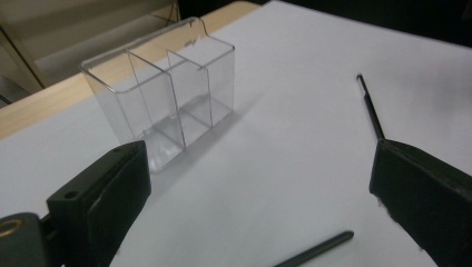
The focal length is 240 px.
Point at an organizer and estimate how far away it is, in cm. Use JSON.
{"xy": [161, 80], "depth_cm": 18.5}
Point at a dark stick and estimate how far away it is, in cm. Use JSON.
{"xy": [335, 241], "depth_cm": 19.5}
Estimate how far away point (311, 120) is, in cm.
29.6
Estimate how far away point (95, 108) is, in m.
0.30
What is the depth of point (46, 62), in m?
1.33
